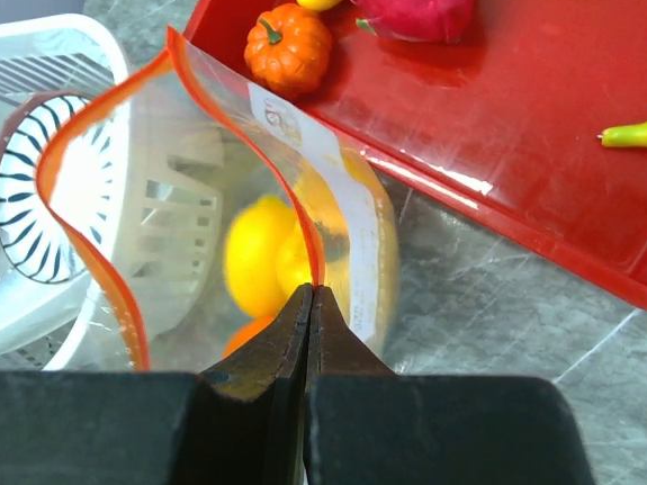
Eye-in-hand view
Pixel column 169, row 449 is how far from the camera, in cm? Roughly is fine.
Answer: 3cm
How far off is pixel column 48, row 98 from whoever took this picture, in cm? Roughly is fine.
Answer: 49cm
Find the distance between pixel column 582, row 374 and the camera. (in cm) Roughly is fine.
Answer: 33cm
